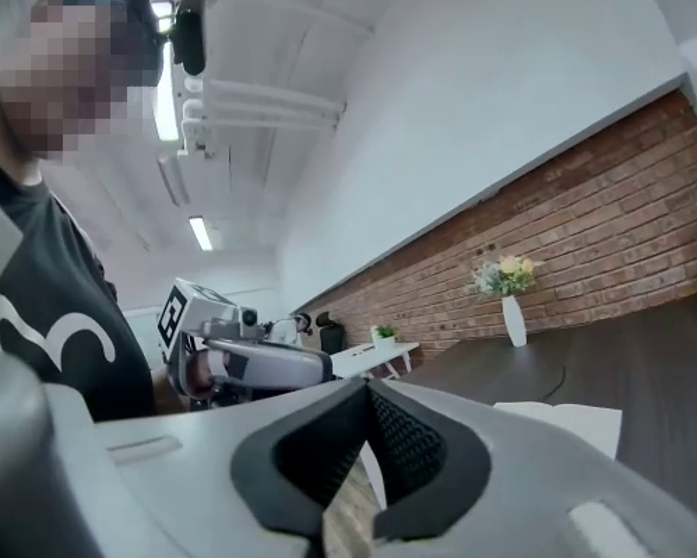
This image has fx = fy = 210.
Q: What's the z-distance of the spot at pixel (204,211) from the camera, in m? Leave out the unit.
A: 2.75
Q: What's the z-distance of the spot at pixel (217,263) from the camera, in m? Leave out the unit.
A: 3.87
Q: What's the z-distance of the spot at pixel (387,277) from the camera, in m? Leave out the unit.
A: 1.62
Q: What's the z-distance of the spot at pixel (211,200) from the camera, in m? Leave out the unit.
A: 2.47
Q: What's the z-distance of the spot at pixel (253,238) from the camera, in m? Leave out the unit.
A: 4.12
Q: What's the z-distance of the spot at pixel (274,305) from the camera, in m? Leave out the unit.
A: 4.30
